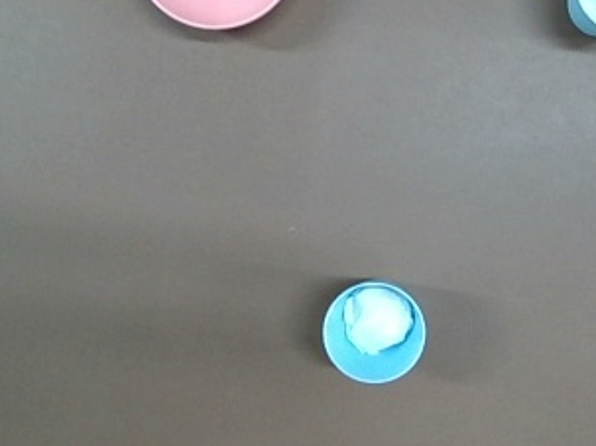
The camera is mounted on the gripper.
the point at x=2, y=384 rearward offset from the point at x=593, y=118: 10 centimetres
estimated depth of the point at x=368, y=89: 63 centimetres
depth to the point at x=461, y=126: 62 centimetres
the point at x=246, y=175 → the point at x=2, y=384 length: 28 centimetres
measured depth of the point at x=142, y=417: 68 centimetres
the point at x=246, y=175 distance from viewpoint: 65 centimetres
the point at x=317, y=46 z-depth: 63 centimetres
